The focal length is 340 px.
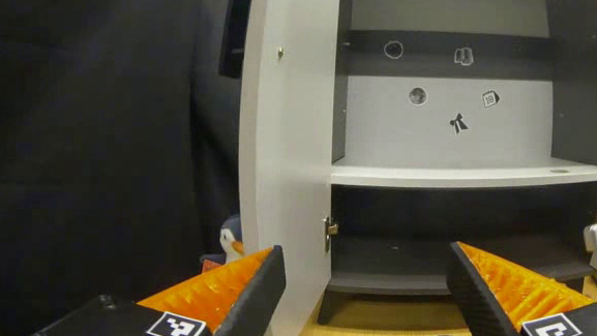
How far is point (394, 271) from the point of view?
1.634 feet

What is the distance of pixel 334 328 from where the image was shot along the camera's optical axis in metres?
0.512

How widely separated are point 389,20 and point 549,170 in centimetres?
48.4

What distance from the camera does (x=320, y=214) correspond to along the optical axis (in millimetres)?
438

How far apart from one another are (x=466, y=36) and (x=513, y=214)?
1.531 ft

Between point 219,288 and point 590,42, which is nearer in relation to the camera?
point 219,288

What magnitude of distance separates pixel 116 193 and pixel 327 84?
0.630 m

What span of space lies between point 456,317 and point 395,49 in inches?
24.72

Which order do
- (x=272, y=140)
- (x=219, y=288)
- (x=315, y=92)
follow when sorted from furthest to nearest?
1. (x=315, y=92)
2. (x=272, y=140)
3. (x=219, y=288)

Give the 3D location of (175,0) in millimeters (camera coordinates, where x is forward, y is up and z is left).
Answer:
(805, 514, 391)

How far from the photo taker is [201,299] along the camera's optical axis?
4.42 inches

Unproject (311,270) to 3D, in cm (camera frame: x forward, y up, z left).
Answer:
(39.5, -14.5, -1.0)

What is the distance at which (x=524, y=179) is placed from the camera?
38.5 cm

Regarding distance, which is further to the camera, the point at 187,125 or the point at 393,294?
the point at 187,125

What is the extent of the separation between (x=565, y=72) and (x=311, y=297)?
0.669m

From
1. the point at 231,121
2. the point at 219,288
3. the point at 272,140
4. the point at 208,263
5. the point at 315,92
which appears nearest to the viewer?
the point at 219,288

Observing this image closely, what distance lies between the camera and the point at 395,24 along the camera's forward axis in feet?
2.055

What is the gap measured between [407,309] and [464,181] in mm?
314

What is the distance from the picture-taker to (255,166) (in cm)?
23.8

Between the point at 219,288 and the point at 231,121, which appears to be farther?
the point at 231,121

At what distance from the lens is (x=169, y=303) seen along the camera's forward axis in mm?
105

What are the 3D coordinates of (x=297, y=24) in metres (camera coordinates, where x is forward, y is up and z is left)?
(0.290, 0.154, 0.006)

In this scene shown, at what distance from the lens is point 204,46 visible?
889 mm
